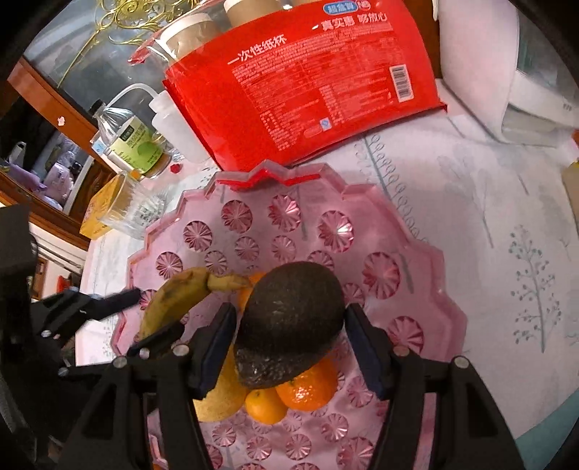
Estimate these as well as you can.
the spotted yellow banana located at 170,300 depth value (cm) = 16.1
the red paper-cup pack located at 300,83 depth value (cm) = 15.5
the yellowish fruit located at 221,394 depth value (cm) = 12.0
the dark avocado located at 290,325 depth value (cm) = 9.8
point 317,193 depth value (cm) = 14.6
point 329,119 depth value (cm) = 18.3
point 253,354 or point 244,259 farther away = point 244,259
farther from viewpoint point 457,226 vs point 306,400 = point 457,226
